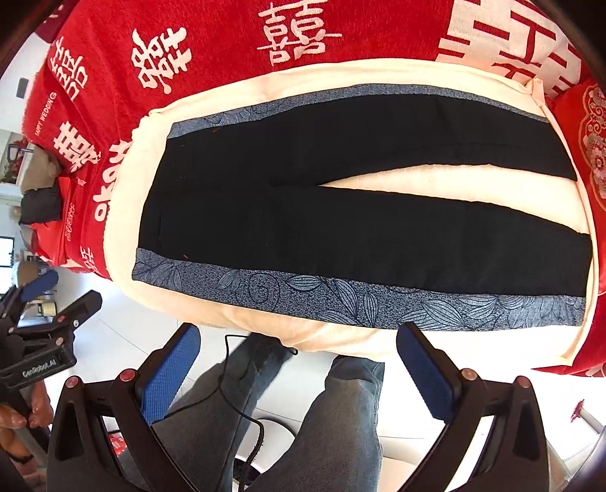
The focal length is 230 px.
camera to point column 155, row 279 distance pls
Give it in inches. Its depth is about 14.0 inches.
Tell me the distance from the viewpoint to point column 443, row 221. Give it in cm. Somewhere near 22.6 centimetres.
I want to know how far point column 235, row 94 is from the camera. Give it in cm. About 38.8 centimetres.
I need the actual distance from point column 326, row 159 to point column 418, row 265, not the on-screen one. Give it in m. ~0.178 metres
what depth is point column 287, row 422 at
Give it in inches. Roughly 30.5 inches from the viewpoint.
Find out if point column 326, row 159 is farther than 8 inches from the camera yep
